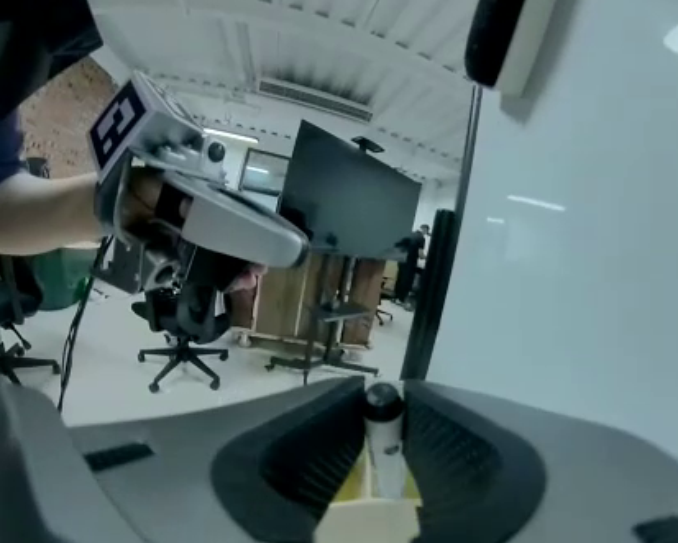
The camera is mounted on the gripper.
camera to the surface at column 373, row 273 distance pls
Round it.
2.1 meters from the camera.
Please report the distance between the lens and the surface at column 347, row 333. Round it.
Maybe 2.2 meters.
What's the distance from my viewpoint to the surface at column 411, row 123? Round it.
3.1 meters or so.
